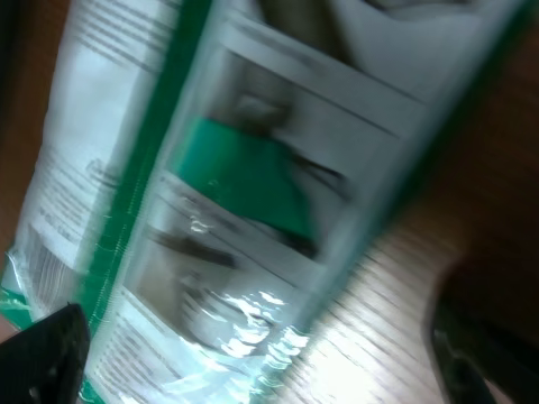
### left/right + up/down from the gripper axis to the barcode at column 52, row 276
left 87 millimeters; down 24 millimeters

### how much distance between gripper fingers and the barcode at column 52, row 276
approx 107 millimeters

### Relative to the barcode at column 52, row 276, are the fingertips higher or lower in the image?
lower

